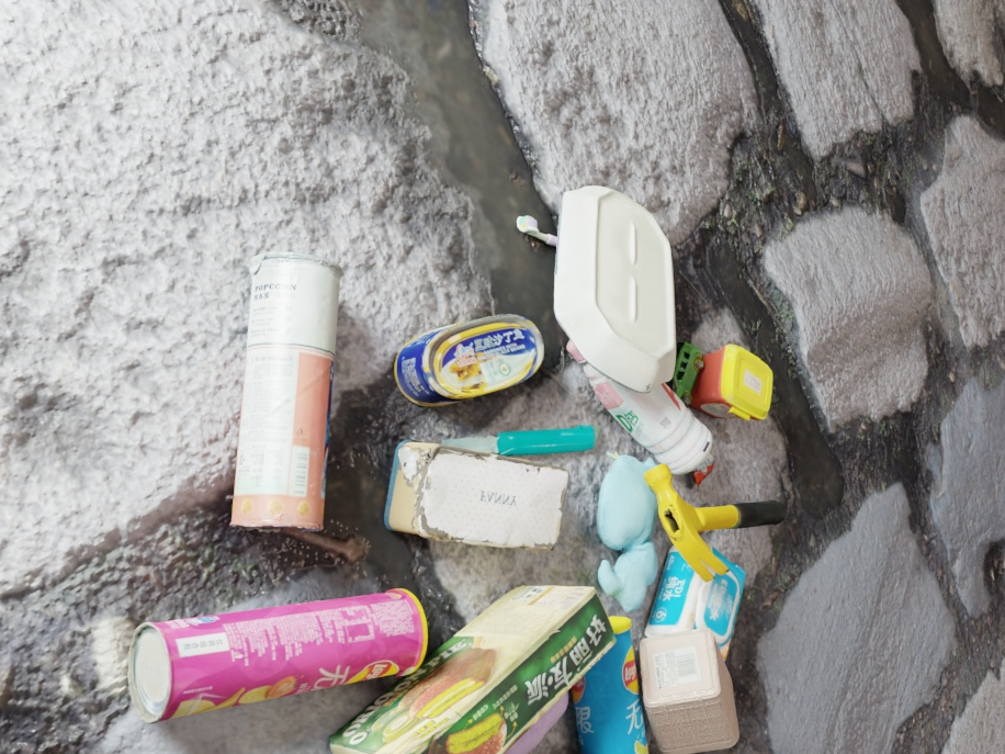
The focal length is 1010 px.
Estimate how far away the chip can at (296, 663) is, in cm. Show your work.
Opposite edges: (128, 676), (428, 626)
Actual size across the view ≈ 23.3 cm
Size in pixels = √((428 − 128)² + (676 − 626)²) = 304 px
Depth = focal length × actual size / size in pixels = 1010 × 23.3 / 304 = 77.4 cm
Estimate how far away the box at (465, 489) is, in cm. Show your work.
Opposite edges: (388, 485), (562, 517)
Actual size across the view ≈ 16.4 cm
Size in pixels = √((562 − 388)² + (517 − 485)²) = 177 px
Depth = focal length × actual size / size in pixels = 1010 × 16.4 / 177 = 93.6 cm
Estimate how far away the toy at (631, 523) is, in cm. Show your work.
Opposite edges: (625, 454), (628, 612)
Actual size across the view ≈ 16.9 cm
Size in pixels = √((628 − 625)² + (612 − 454)²) = 158 px
Depth = focal length × actual size / size in pixels = 1010 × 16.9 / 158 = 108.0 cm
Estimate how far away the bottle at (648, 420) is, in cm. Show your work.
Opposite edges: (569, 340), (706, 476)
Actual size across the view ≈ 21.1 cm
Size in pixels = √((706 − 569)² + (476 − 340)²) = 193 px
Depth = focal length × actual size / size in pixels = 1010 × 21.1 / 193 = 110.4 cm
